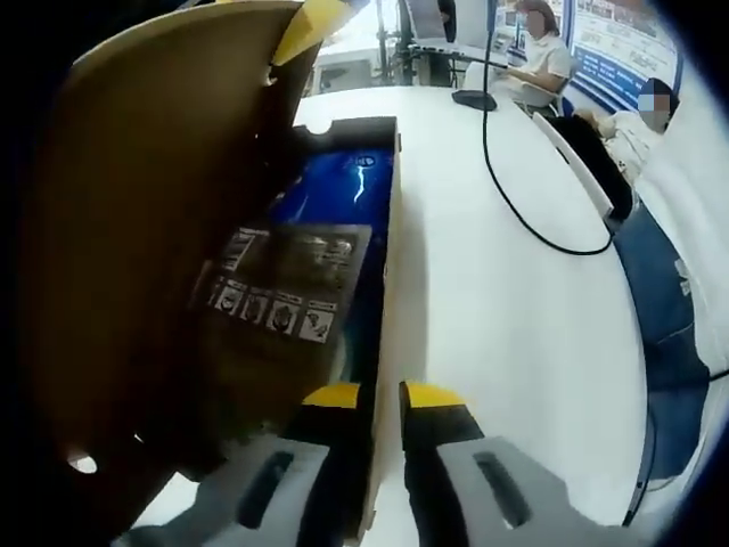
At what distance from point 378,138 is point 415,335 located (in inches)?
6.96

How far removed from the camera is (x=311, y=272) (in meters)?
0.140

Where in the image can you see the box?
[385, 262]

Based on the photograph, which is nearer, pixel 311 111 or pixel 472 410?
pixel 472 410

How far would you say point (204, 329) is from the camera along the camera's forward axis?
0.126m

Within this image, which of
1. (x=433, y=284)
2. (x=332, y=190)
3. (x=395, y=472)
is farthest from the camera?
(x=433, y=284)

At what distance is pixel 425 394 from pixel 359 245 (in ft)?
0.307

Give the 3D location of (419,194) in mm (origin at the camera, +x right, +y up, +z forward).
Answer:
(47, 95, 257)

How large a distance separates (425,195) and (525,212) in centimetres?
12.0

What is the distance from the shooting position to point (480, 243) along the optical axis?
217mm

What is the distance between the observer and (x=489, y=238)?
0.219m

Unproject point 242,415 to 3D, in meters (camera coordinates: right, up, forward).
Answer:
(-0.076, -0.076, 0.103)

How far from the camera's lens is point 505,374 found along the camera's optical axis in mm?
158

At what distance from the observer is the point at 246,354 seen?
4.62 inches

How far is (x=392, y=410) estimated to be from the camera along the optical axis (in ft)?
0.513

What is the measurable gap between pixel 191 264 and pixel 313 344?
0.118 metres

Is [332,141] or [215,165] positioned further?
[332,141]

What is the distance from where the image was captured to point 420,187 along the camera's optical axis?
0.263 m
